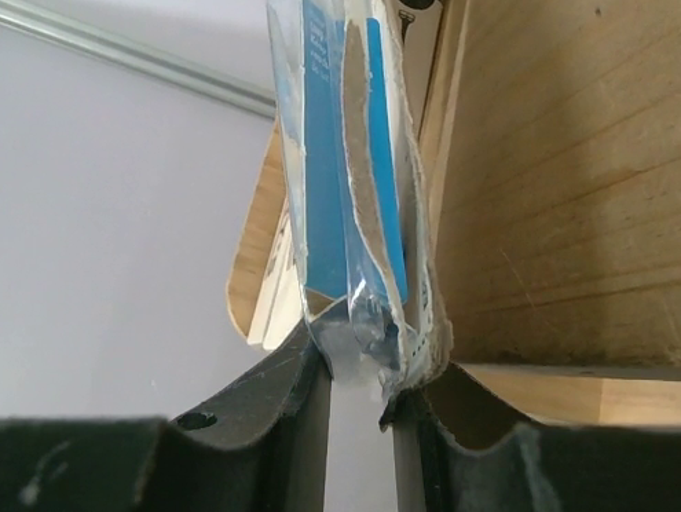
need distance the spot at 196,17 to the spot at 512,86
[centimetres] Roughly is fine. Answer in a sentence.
As the crow flies, the spot at 196,17 to the spot at 512,86 is 52 cm.
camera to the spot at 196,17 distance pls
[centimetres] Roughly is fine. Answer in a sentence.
In camera coordinates, the spot at 196,17 has a depth of 58 cm.
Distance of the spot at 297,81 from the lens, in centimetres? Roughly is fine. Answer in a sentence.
The distance from the camera to the spot at 297,81 comes out to 10 cm.
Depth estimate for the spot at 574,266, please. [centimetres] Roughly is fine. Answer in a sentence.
The range from the camera to the spot at 574,266 is 11 cm.
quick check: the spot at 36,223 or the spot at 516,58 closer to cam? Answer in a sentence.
The spot at 36,223 and the spot at 516,58 differ in depth, and the closer of them is the spot at 516,58.
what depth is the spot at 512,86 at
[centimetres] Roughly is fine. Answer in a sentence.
The spot at 512,86 is at a depth of 15 cm.
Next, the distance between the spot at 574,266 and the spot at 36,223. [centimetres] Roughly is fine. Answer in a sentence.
The direct distance between the spot at 574,266 and the spot at 36,223 works out to 66 cm.
